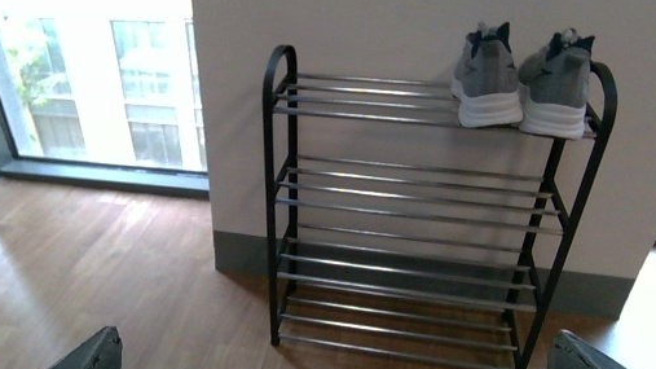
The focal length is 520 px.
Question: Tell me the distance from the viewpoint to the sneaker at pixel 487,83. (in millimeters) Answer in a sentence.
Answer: The sneaker at pixel 487,83 sits 640mm from the camera.

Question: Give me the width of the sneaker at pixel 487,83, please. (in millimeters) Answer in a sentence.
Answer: The sneaker at pixel 487,83 has a width of 76mm.

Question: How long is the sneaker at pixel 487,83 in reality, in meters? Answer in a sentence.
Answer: Along its longest axis, the sneaker at pixel 487,83 measures 0.121m.

